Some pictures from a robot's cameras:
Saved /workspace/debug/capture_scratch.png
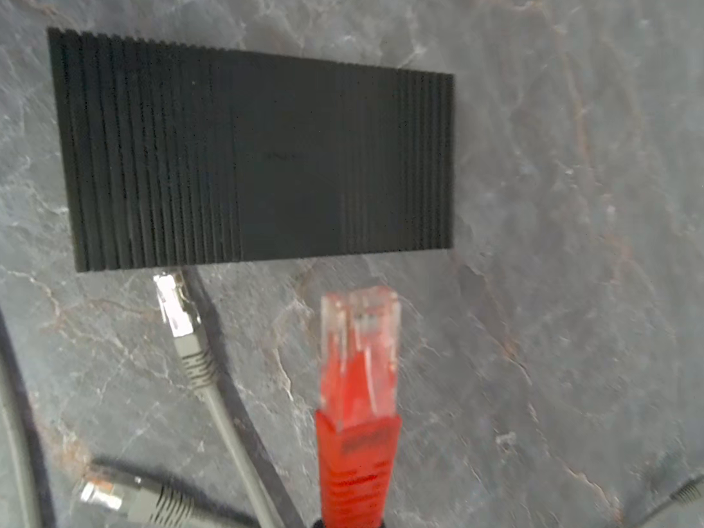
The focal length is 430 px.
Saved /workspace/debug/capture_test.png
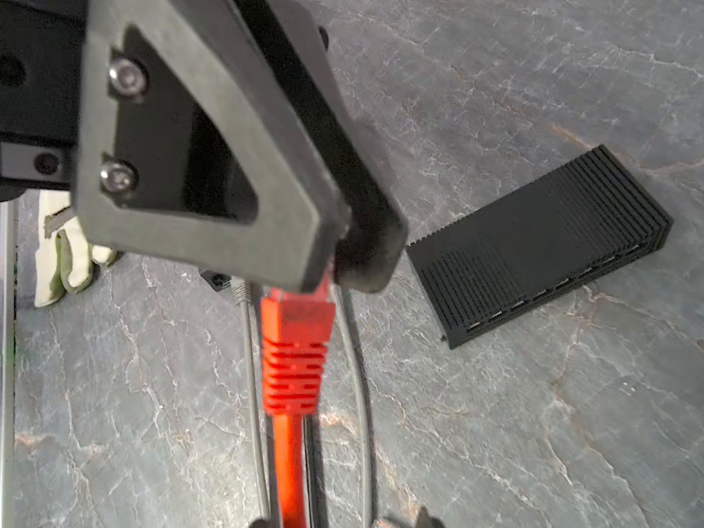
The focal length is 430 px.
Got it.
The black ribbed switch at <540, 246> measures 3 in across.
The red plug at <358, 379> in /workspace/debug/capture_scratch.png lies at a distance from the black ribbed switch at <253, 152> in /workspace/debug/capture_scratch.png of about 4 in.
